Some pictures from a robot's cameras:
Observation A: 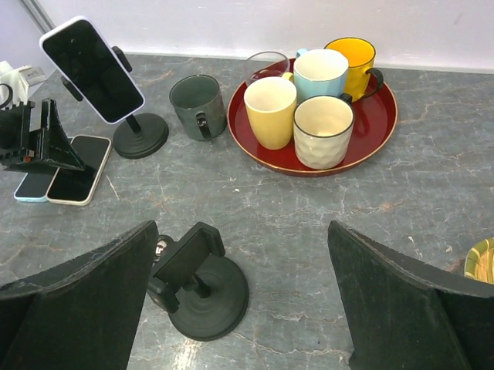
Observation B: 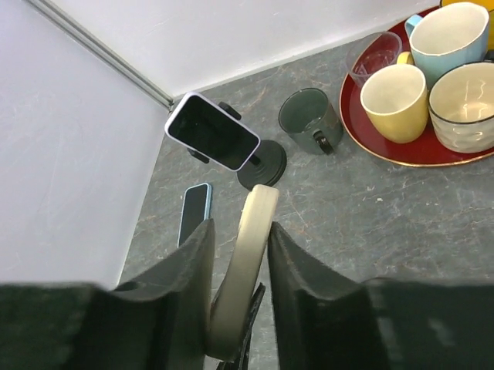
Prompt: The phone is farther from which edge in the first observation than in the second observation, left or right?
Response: right

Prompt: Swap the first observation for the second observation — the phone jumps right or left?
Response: right

